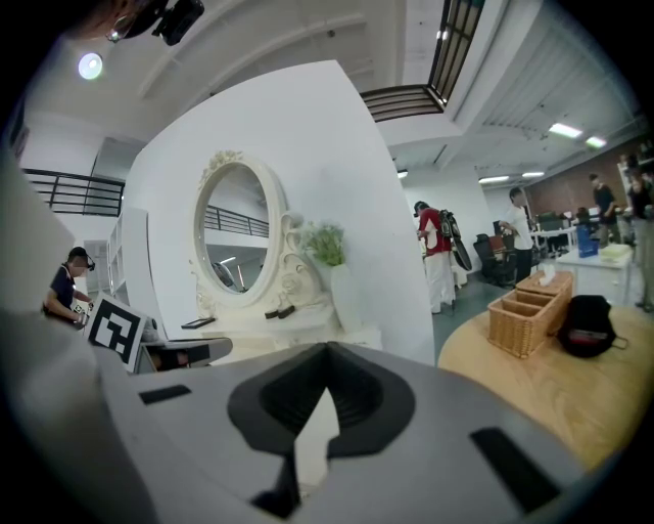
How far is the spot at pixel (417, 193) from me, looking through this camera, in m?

About 2.745 m.

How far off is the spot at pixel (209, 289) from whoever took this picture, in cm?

About 57.6 cm.

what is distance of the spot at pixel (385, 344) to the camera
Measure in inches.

About 18.1 in.

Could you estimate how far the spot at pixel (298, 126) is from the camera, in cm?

About 49.8 cm.

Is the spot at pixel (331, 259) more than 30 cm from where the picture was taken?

Yes.

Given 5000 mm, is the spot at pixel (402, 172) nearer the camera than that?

Yes.

